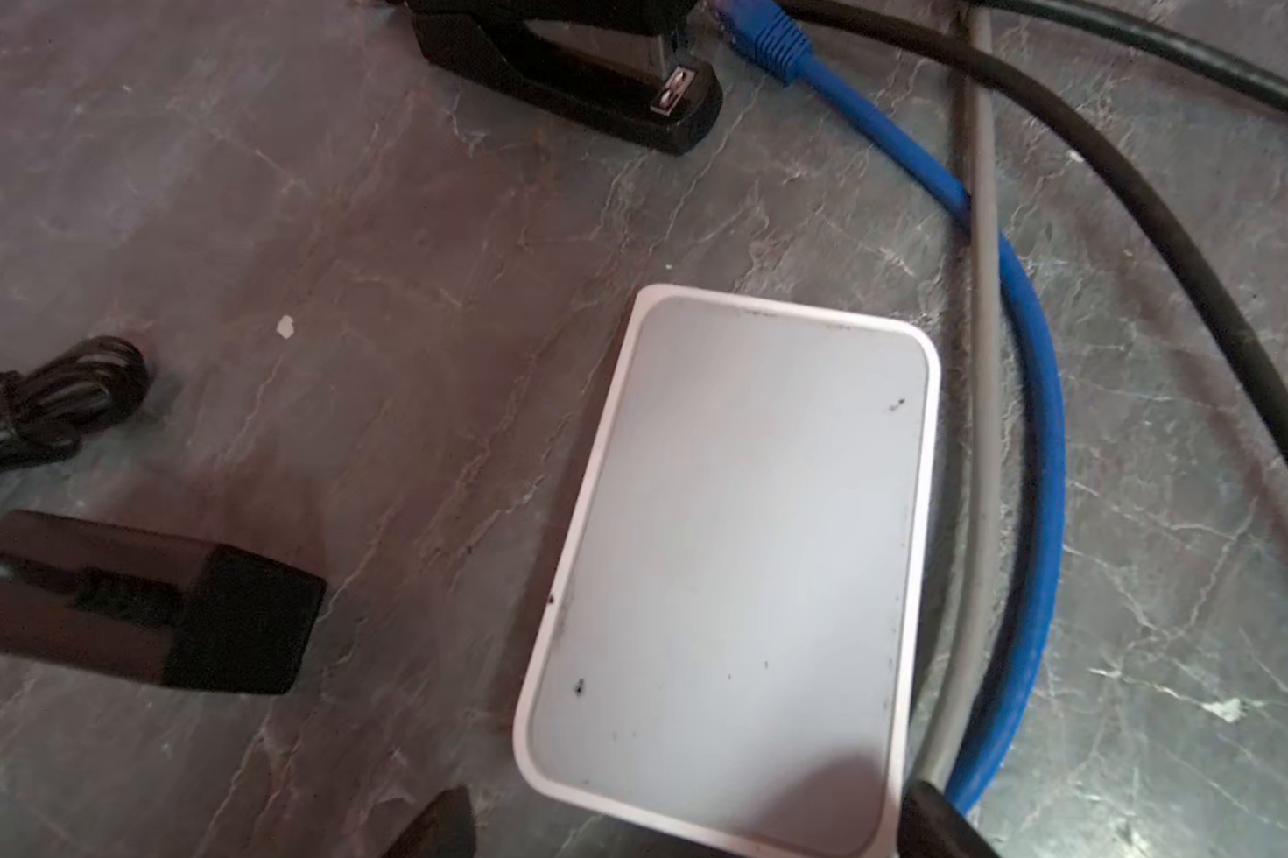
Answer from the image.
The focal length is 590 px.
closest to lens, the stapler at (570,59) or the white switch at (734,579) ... white switch
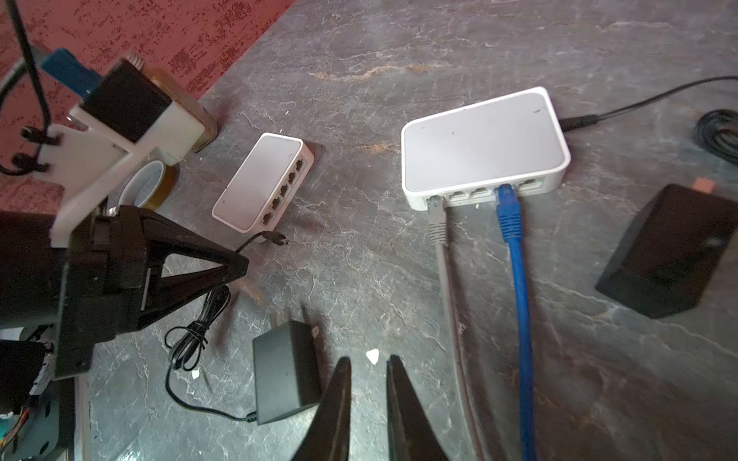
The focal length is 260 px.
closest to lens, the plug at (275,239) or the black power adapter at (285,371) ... black power adapter
